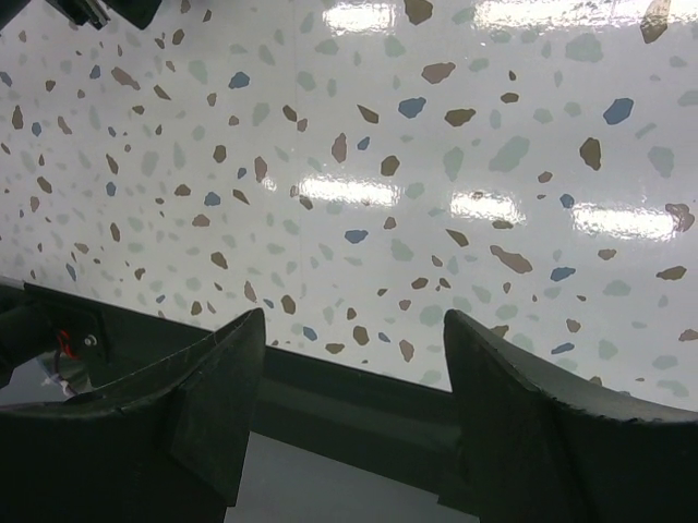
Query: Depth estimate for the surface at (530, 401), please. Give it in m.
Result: 0.075
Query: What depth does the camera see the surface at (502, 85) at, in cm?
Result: 25.8
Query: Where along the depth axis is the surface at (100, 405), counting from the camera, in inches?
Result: 2.6
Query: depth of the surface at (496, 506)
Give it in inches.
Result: 3.7
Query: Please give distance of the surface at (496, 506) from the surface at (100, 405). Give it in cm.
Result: 8.2
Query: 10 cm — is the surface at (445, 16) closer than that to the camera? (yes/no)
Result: No
